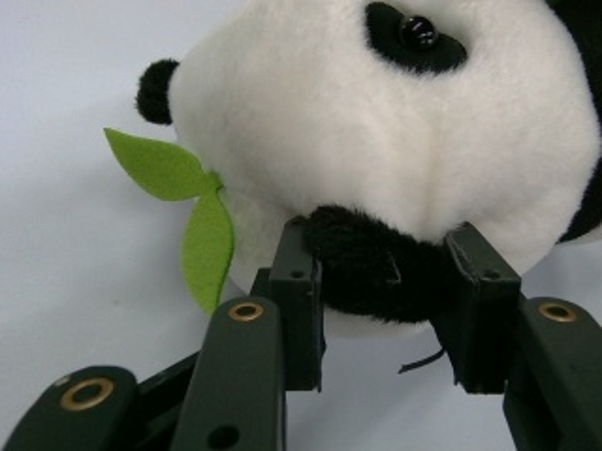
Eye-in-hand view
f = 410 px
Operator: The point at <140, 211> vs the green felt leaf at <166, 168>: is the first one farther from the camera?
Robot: yes
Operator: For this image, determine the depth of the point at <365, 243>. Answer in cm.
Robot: Maybe 8.7 centimetres.
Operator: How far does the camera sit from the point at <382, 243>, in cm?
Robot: The camera is 8.7 centimetres from the point at <382, 243>.
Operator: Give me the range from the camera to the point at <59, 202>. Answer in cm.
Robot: Depth: 15.5 centimetres.
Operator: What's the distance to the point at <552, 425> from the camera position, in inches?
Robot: 2.5 inches.
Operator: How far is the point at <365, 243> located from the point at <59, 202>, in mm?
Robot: Straight line: 123 millimetres.
